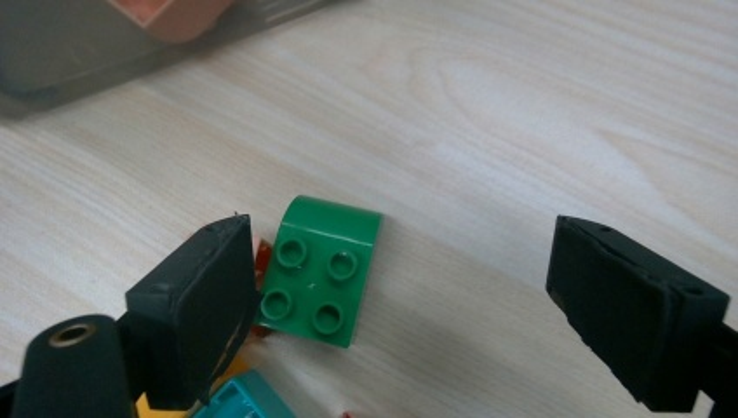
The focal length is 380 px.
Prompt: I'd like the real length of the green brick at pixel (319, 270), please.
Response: 1.7 in

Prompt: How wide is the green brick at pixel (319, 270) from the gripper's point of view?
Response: 1.2 in

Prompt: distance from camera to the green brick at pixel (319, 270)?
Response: 4.7 in

